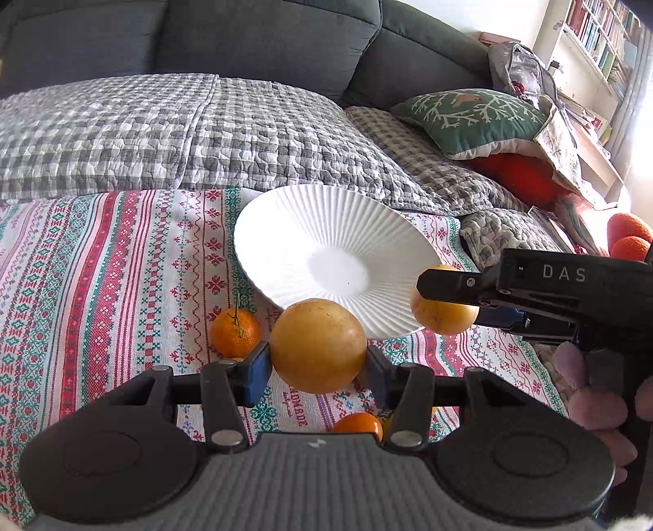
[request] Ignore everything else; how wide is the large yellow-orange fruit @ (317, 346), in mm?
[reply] 42 mm
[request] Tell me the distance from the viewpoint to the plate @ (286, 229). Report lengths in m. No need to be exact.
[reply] 0.31 m
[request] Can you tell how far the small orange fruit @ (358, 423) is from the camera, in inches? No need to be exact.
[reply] 7 in
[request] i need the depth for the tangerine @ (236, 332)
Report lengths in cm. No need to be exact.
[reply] 20 cm
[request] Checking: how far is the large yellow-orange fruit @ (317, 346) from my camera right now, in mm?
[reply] 121 mm
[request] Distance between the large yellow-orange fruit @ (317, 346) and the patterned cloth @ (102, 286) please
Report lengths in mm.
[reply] 211 mm
